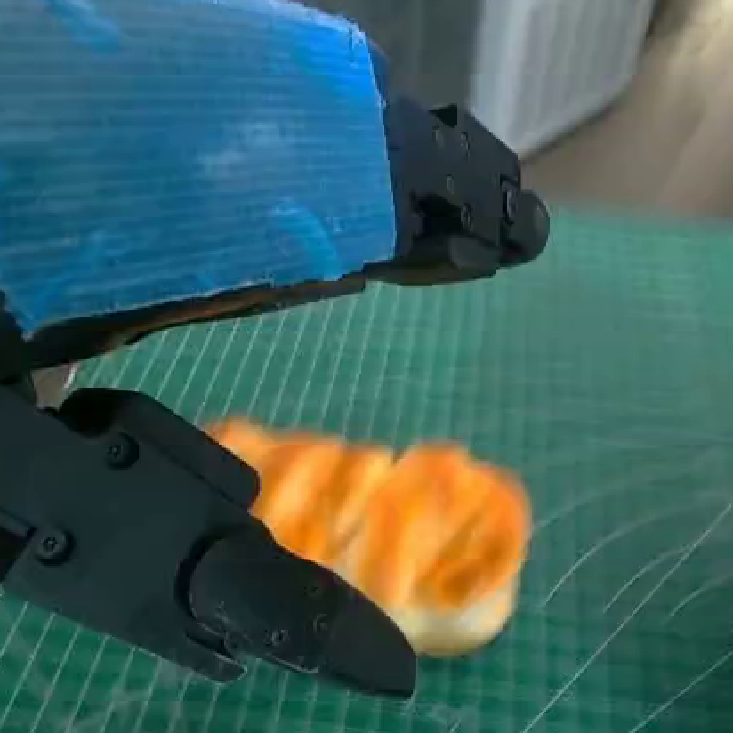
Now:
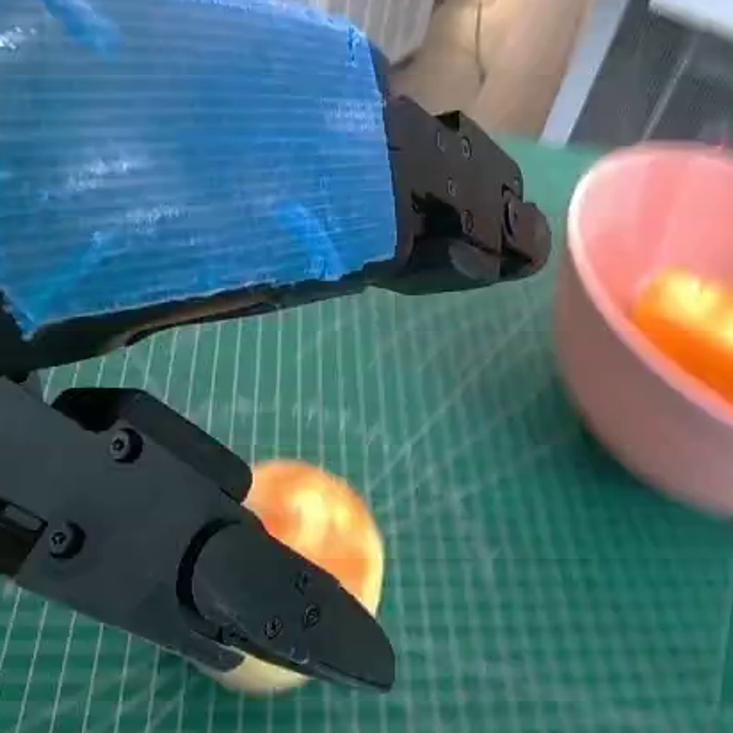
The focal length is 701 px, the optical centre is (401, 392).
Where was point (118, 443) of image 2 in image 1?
on the gripper
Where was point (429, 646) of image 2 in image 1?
out of view
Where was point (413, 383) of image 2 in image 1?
[535, 625]
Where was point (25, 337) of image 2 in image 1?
on the gripper
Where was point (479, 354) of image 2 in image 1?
[648, 576]
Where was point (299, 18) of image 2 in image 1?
on the gripper
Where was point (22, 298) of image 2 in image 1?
on the gripper
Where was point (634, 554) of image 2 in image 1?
out of view
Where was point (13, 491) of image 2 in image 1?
on the gripper
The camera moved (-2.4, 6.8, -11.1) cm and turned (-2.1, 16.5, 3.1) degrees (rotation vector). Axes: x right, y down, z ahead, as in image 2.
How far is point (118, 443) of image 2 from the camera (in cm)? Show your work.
Match in image 1: it moves with the camera, so can't triangulate
Depth: about 8.4 cm
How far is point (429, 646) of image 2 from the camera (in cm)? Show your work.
Match in image 1: out of view, so can't triangulate
Depth: about 25.7 cm
